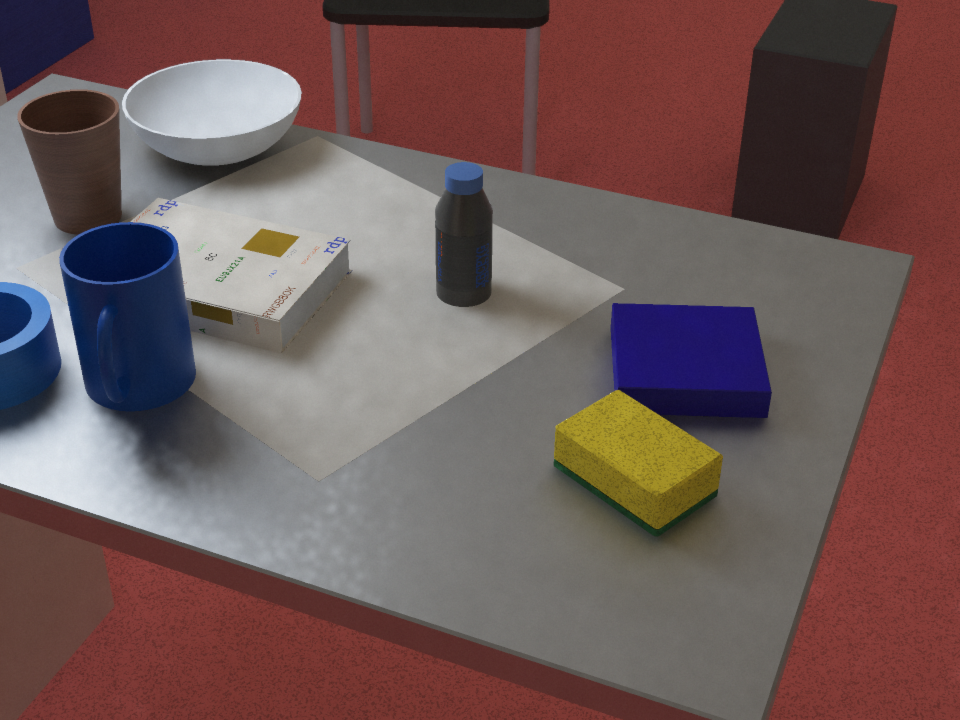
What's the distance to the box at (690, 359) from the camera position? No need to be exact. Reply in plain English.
Maybe 1052 millimetres.

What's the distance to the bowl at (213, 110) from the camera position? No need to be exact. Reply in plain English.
Maybe 1408 millimetres.

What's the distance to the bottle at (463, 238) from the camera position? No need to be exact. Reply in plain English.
Maybe 1111 millimetres.

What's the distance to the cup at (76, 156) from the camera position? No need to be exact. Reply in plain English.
Maybe 1181 millimetres.

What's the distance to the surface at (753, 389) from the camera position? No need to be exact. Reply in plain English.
Maybe 1023 millimetres.

